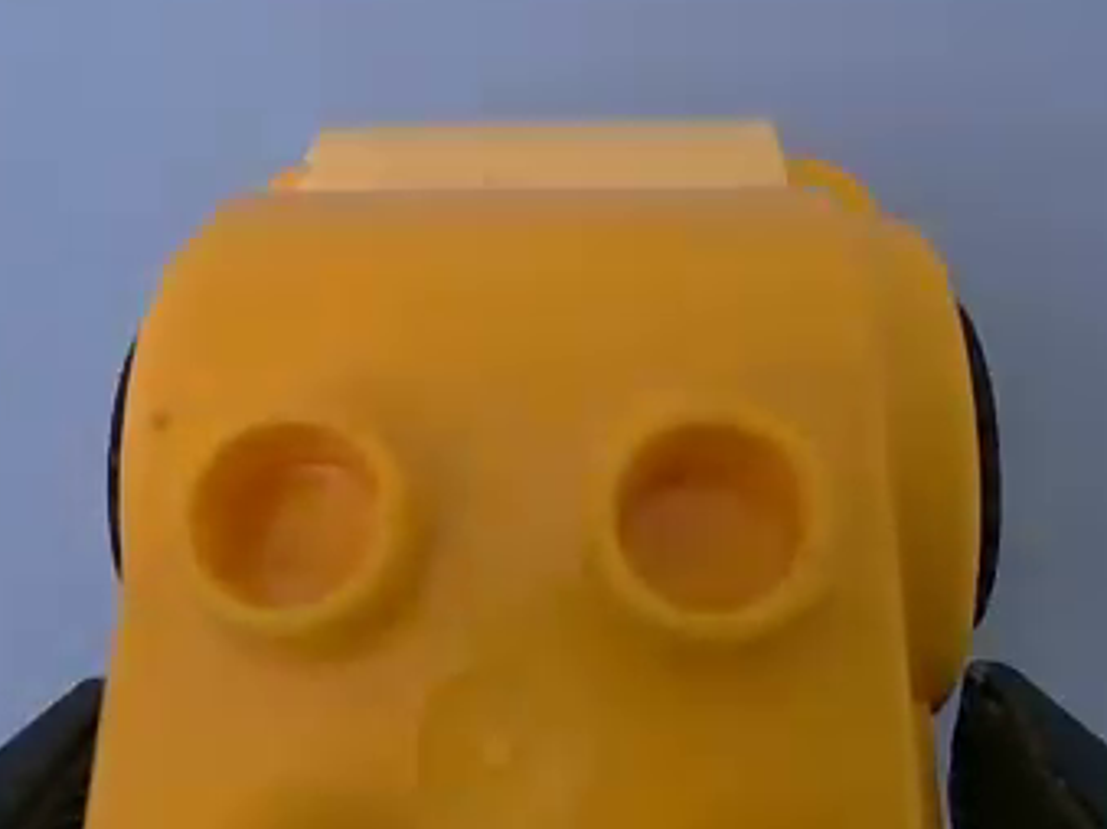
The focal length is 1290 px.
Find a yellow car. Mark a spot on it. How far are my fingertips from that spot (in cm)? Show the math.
Where the fingertips would meet: pixel (542, 748), depth ≈ 9.5 cm
Yellow car: pixel (530, 461), depth ≈ 6.4 cm
Ahead = object depth − fingertip depth = 6.4 − 9.5 = -3.1 cm
Right of the fingertips ≈ -0.1 cm
Down from the fingertips ≈ -2.6 cm
Distance = √(ahead² + right² + down²) = √((-3.1)² + (-0.1)² + (-2.6)²) = 4.0 cm
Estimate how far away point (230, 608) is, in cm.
6.2
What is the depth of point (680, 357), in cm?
6.6
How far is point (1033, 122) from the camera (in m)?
0.128
